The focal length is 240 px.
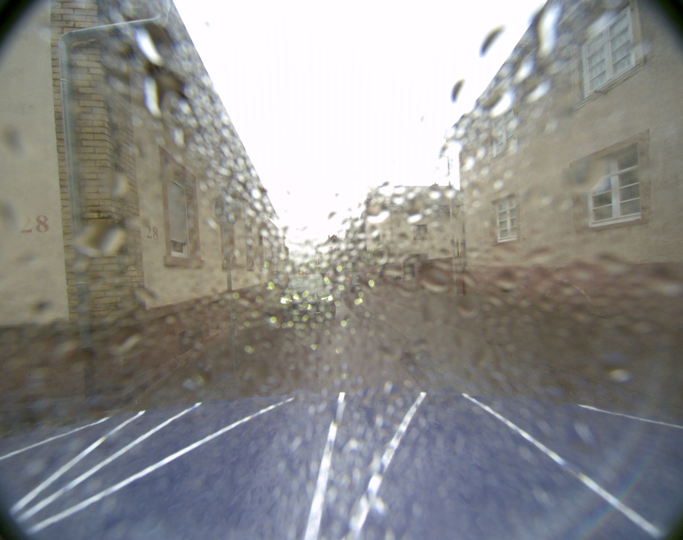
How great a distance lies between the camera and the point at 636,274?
468 centimetres

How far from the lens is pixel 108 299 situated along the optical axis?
9.51ft

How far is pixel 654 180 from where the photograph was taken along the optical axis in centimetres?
443

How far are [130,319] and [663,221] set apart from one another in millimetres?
8865

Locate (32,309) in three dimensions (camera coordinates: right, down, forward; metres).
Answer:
(-3.61, 0.42, 2.79)

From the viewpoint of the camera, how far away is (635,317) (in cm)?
476

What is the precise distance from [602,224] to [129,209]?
31.2ft

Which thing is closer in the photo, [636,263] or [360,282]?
[636,263]

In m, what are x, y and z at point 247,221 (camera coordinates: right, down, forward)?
(-4.09, -2.19, 10.31)

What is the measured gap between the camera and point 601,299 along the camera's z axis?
5.30m

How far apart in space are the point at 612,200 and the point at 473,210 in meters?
4.40

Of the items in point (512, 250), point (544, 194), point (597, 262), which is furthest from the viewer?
point (512, 250)

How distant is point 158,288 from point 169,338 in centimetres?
90

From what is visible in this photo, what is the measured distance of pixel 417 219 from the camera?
20989 millimetres

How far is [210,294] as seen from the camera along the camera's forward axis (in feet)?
19.5

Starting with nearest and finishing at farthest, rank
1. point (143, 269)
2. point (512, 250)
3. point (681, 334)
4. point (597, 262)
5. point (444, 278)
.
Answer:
1. point (143, 269)
2. point (681, 334)
3. point (597, 262)
4. point (512, 250)
5. point (444, 278)

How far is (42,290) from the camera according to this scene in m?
2.81

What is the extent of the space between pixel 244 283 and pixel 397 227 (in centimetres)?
1494

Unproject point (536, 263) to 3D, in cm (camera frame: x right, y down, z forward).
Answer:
(556, -25, 689)

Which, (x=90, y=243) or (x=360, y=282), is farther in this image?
(x=360, y=282)

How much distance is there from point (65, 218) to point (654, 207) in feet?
29.8

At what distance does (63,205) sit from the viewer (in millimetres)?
2678

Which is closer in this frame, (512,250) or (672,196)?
(672,196)
